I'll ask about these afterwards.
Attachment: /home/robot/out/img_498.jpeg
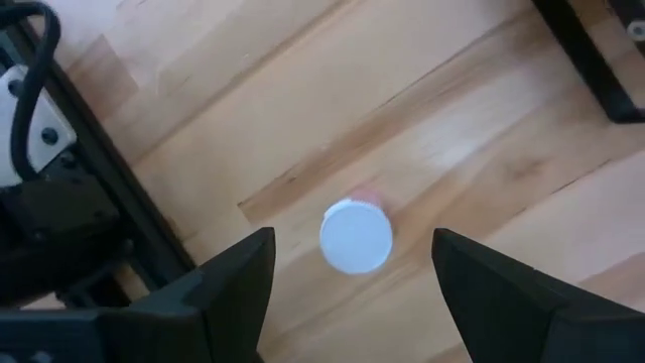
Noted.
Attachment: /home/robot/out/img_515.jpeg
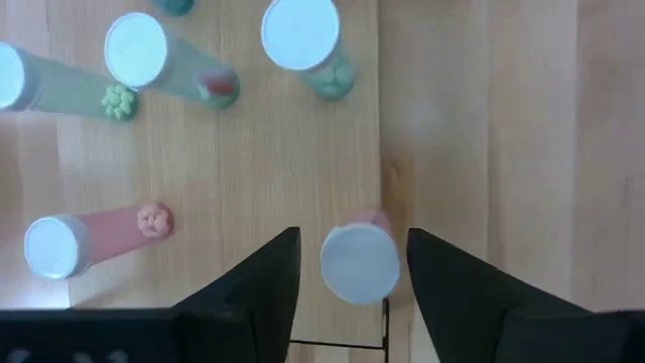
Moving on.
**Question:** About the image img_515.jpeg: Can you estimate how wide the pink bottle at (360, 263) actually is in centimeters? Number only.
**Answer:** 2.5

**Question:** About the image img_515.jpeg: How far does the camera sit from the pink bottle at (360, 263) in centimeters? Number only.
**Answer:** 10.6

